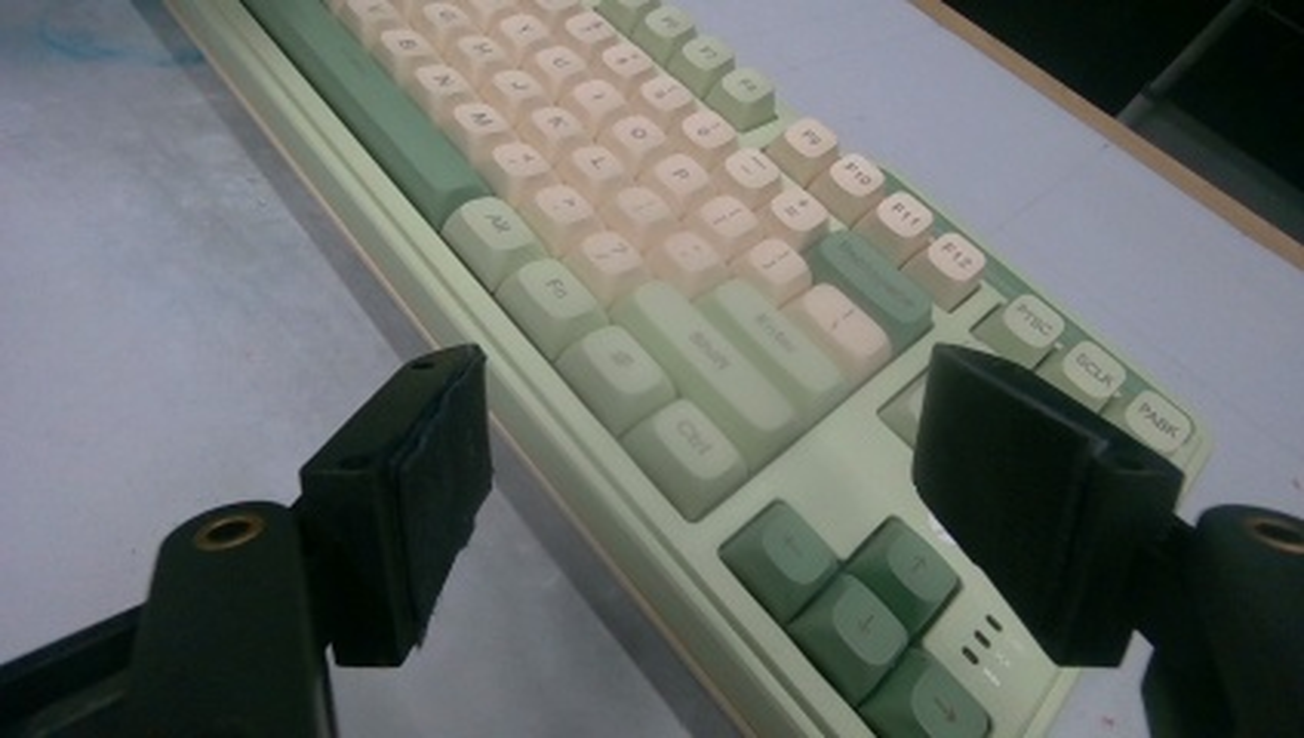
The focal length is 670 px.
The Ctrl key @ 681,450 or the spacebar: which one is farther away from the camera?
The spacebar
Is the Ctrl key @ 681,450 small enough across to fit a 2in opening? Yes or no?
Yes
